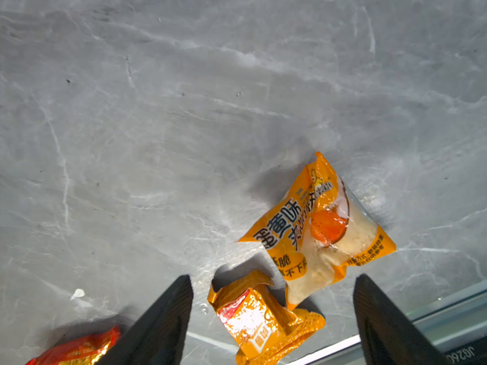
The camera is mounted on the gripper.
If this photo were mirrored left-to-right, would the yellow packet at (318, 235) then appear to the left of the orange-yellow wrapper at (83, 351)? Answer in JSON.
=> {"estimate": "yes"}
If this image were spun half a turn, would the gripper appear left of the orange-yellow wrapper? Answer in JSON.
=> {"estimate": "yes"}
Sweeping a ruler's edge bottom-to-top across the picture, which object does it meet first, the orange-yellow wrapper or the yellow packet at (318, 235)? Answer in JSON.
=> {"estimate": "the orange-yellow wrapper"}
